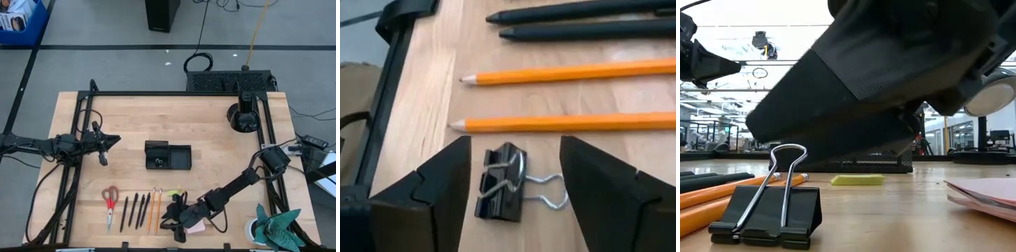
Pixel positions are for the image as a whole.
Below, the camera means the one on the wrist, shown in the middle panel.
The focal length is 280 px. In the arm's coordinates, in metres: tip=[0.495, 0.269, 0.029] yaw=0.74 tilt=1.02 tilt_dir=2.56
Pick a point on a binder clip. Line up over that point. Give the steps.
Binder clip: pixel (504, 182)
Going straight down, the gripper lands at: (534, 173)
Gap right in the image ~ -0.012 m
Gap up in the image ~ -0.007 m
Image right, in the arm's axes = (cos(yaw), sin(yaw)) = (cos(0.74), sin(0.74)) = (0.738, 0.674)
Image up, in the arm's axes = (-sin(yaw), cos(yaw)) = (-0.674, 0.738)
Move = gap right * image right + gap up * image up = -0.012 * (0.738, 0.674) + (-0.007) * (-0.674, 0.738) = (-0.004, -0.013) m
Target = tip + move = (0.495, 0.269) + (-0.004, -0.013) = (0.491, 0.256) m
Distance to move = sqrt((-0.004)**2 + (-0.013)**2) = 0.014 m
Lined up before moving (within 0.02 m)? 0.014 < 0.02, so yes
